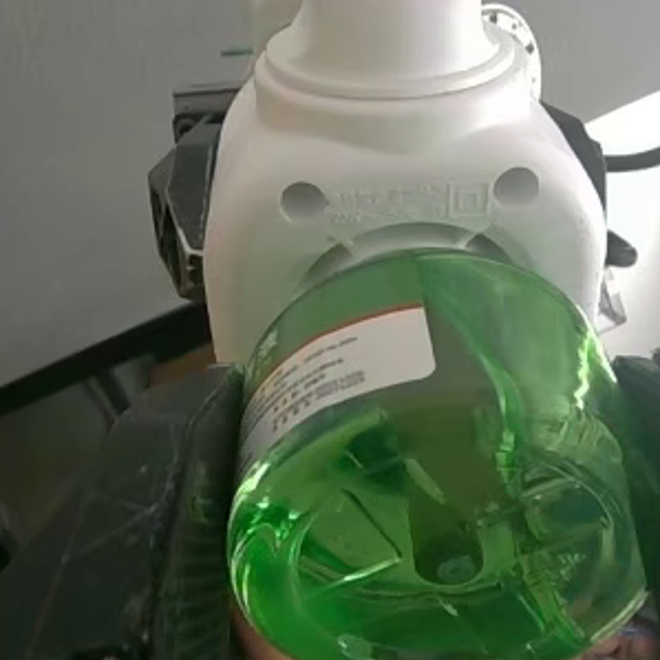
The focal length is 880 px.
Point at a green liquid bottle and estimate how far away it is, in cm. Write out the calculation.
Position in the image: (433, 539)
Opposite edges: (236, 497), (622, 447)
Apparent span = √((622 − 236)² + (497 − 447)²) = 389 px
Physical span ≈ 3.7 cm
Depth = focal length × physical span / apparent span = 880 × 3.7 / 389 = 8.4 cm
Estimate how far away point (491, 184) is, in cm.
10.8
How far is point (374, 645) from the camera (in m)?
0.090
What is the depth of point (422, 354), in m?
0.084
